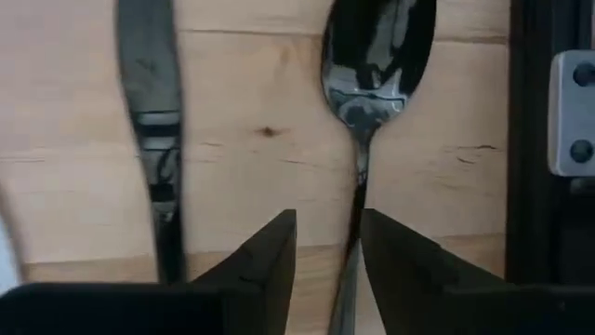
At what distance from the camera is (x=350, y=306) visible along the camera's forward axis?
134 mm

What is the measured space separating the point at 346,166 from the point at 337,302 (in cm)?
6.1

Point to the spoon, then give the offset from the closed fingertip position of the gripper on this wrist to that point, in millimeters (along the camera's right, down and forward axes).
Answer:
(373, 69), offset (20, -60, 16)

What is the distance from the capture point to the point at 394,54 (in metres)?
0.126

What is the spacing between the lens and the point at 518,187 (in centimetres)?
14.0

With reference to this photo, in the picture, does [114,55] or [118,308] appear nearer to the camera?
[118,308]

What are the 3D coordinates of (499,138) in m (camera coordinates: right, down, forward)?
(0.096, -0.015, 0.142)

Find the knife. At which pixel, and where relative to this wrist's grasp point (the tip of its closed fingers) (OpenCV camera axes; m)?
(152,121), offset (-0.067, -0.037, 0.007)

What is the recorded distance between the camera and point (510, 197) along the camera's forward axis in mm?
143

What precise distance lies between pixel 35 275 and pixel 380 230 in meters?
0.127

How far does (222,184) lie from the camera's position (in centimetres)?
12.2

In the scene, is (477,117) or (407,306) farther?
(477,117)

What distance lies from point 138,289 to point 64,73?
0.373 ft

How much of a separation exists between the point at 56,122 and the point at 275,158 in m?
0.083

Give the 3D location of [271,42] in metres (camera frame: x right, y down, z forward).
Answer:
(-0.011, -0.052, 0.122)

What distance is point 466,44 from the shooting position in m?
0.137

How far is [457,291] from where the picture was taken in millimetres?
53

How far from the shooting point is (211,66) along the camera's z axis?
0.119 metres

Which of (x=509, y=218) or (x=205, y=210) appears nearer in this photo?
(x=205, y=210)
